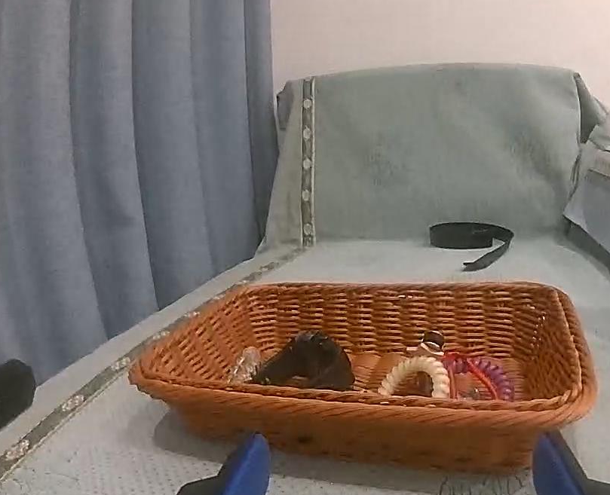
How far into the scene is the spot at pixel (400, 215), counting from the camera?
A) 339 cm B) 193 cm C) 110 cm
C)
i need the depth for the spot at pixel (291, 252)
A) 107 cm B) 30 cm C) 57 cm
A)
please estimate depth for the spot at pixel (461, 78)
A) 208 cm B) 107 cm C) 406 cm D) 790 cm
B)
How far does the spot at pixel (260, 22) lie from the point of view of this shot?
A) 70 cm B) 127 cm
B)
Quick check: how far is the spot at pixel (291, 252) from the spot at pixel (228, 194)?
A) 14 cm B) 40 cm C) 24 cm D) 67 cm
C)
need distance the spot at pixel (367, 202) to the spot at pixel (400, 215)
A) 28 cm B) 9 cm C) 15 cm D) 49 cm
B)
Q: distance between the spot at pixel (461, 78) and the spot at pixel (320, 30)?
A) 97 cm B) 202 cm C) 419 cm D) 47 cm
D)
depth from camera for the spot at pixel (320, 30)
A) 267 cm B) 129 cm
B)
